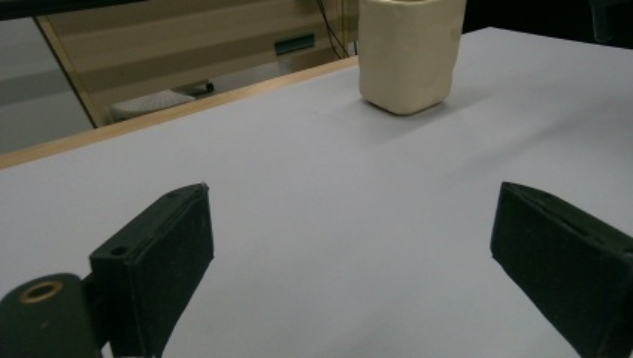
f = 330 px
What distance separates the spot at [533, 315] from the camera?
16 centimetres.

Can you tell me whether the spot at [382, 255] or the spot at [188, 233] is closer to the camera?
The spot at [188, 233].

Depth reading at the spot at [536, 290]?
8 centimetres.

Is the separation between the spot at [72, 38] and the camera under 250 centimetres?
Yep.

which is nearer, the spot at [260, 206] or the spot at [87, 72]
The spot at [260, 206].

